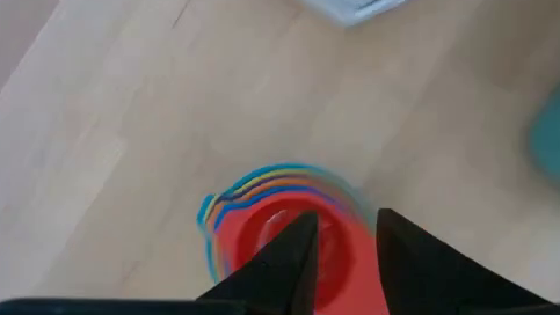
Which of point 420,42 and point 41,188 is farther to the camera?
point 41,188

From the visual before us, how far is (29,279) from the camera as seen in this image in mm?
263

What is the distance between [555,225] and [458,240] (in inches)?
2.54

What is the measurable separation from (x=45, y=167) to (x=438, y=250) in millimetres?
267

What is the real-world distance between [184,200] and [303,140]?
0.088 metres

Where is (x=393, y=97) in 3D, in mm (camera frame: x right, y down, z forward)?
(75, -39, 241)

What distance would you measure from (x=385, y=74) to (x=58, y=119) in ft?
0.722

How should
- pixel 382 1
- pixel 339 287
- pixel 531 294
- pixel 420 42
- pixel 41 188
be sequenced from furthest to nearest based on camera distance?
pixel 41 188, pixel 420 42, pixel 382 1, pixel 339 287, pixel 531 294

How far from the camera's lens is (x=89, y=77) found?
26.1 centimetres

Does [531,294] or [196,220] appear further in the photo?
[196,220]

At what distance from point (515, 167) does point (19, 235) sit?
13.10 inches

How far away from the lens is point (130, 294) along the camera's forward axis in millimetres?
257

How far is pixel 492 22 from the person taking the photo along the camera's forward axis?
235 mm

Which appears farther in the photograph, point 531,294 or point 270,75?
point 270,75

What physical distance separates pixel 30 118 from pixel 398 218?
0.863ft

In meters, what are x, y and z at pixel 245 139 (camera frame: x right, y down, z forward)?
(-0.022, -0.012, 0.250)

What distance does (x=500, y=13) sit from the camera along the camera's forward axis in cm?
23.4

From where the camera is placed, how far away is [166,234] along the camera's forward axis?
0.836 ft

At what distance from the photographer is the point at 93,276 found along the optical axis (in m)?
0.259

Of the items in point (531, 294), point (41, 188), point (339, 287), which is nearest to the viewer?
point (531, 294)

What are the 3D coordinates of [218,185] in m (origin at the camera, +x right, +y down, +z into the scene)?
(-0.040, 0.019, 0.252)

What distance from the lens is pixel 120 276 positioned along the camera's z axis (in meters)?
0.257

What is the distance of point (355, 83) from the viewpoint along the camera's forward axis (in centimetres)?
24.3
